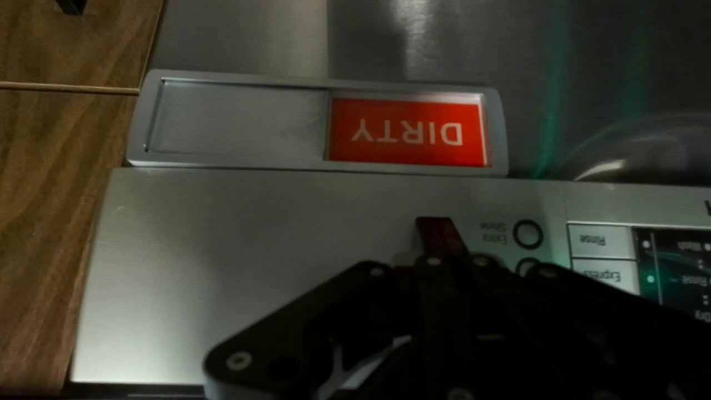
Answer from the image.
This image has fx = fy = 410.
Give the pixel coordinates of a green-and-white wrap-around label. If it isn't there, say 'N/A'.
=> N/A
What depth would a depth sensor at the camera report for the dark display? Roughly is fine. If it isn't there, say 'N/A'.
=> 0.18 m
